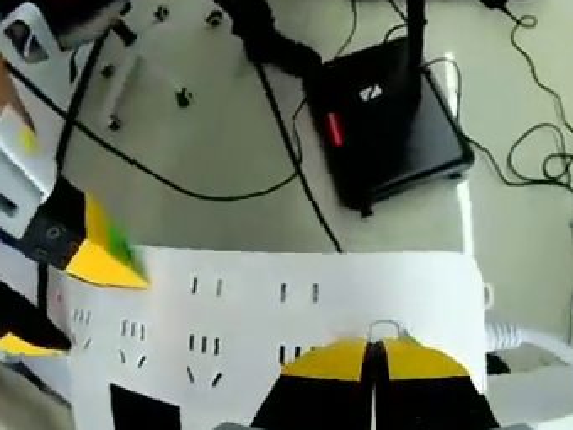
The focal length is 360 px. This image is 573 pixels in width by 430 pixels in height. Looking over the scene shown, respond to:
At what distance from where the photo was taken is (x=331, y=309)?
4.99 inches

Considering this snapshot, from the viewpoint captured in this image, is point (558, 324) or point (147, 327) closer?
point (147, 327)

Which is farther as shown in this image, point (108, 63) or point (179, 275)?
point (108, 63)

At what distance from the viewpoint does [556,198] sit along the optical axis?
2.395ft

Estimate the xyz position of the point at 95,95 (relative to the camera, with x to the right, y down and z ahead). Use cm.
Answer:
(-92.4, -50.8, 142.1)

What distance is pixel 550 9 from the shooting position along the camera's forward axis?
83.5 cm

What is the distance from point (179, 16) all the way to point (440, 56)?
3.720 ft

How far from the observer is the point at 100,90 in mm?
1413

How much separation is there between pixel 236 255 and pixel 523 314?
2.767 ft

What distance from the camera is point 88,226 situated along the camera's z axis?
0.12m

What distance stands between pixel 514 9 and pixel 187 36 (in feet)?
4.17

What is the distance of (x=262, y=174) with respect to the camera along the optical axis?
1.06m

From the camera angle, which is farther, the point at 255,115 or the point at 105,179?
the point at 105,179

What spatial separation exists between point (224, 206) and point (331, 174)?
0.35m

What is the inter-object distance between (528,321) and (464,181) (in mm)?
406

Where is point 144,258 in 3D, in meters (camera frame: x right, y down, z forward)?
(-0.069, 0.022, 0.160)

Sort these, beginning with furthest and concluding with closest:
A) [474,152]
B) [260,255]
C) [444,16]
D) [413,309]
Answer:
[444,16] → [474,152] → [260,255] → [413,309]

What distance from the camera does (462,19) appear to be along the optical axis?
0.94 metres

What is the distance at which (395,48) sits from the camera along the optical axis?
35.13 inches

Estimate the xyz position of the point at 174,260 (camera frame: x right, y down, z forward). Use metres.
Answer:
(-0.051, 0.021, 0.154)

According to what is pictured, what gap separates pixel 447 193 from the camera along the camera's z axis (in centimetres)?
84.1

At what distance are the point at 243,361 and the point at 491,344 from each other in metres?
0.09

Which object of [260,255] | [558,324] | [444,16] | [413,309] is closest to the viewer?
[413,309]
